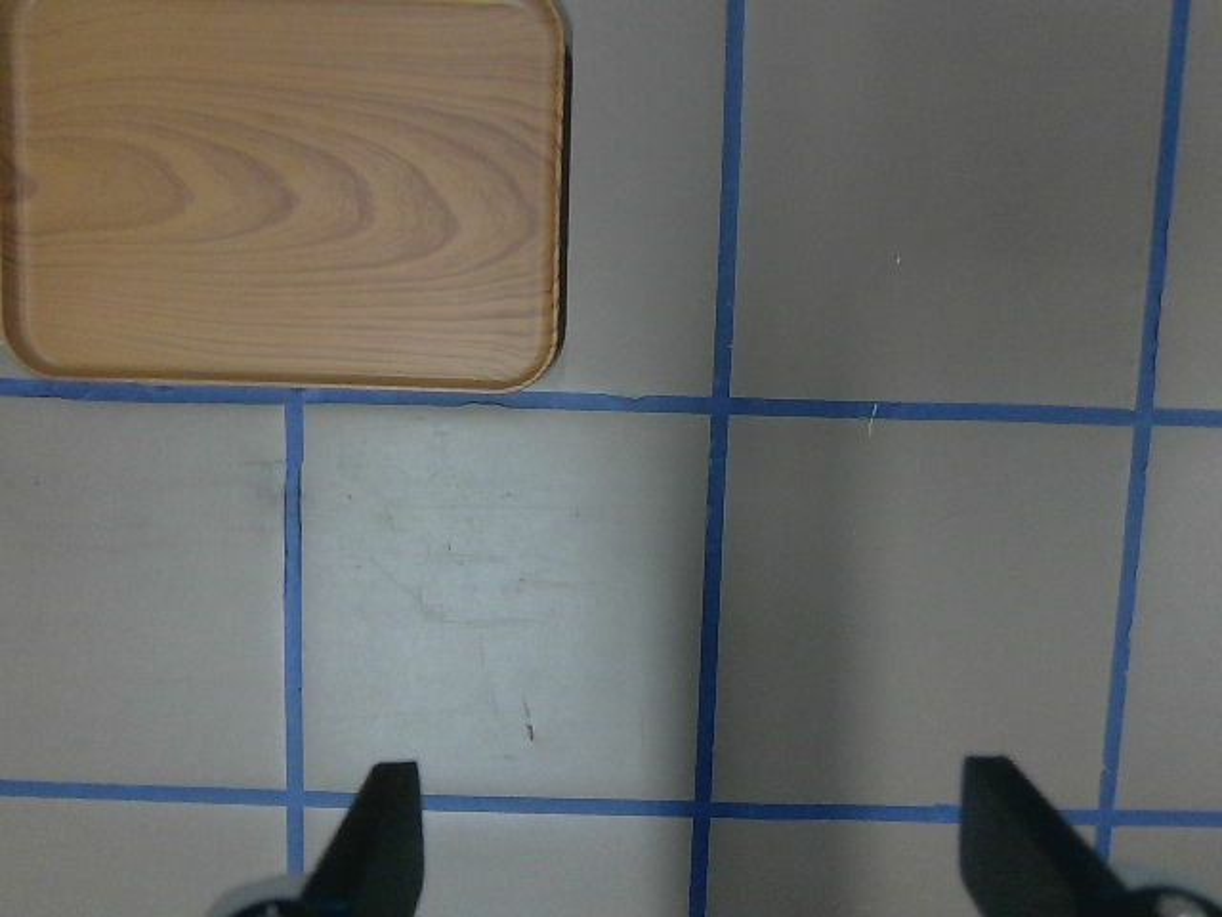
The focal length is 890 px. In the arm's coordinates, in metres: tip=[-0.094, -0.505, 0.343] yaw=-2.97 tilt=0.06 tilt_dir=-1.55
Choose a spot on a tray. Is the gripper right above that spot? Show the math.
Tray: at (264, 191)
Going straight down, the gripper lands at: (637, 532)
Gap right in the picture ~ -0.202 m
Gap up in the picture ~ 0.194 m
Picture right, in the arm's axes = (cos(yaw), sin(yaw)) = (cos(-2.97), sin(-2.97)) = (-0.985, -0.171)
Picture up, in the arm's axes = (-sin(yaw), cos(yaw)) = (0.171, -0.985)
Move = gap right * picture right + gap up * picture up = -0.202 * (-0.985, -0.171) + 0.194 * (0.171, -0.985) = (0.232, -0.157) m
Target = tip + move = (-0.094, -0.505) + (0.232, -0.157) = (0.138, -0.662) m
Distance to move = sqrt(0.232**2 + (-0.157)**2) = 0.280 m
Lined up (within 0.02 m)? 0.280 >= 0.02, so no
